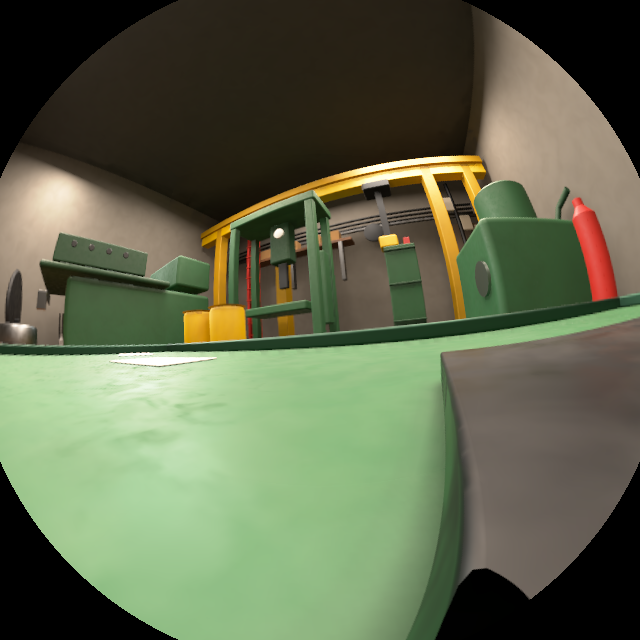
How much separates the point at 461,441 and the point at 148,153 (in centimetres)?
634.4

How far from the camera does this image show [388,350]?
38.6 cm

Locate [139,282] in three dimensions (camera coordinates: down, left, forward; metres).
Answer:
(-0.564, 2.715, 2.320)

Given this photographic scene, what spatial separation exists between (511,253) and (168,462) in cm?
201.3

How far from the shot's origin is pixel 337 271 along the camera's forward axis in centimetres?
578.5

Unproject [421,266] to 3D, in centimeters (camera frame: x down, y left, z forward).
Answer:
(-138.2, -262.3, 490.2)

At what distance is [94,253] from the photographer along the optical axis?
1.553 metres

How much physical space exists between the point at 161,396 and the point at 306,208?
370.8 centimetres

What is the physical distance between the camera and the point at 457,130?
2.808 m

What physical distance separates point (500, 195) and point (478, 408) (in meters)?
2.612

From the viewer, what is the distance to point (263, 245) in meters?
6.349

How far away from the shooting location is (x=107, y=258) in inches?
69.40

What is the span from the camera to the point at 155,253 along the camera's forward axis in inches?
172.06

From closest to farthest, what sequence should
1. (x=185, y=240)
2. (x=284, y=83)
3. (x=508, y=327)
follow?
(x=508, y=327) → (x=284, y=83) → (x=185, y=240)

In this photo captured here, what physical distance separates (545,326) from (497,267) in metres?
1.276

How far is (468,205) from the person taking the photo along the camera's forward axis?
403.4 centimetres

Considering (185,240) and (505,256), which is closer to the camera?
(505,256)

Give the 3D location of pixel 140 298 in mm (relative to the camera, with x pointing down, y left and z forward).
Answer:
(-332, 2770, 2416)

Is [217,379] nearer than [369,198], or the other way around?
[217,379]

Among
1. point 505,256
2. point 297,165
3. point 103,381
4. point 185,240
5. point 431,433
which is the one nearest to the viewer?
point 431,433

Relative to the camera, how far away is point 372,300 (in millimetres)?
5378

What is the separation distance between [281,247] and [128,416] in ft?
13.474

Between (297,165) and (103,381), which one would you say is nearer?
(103,381)
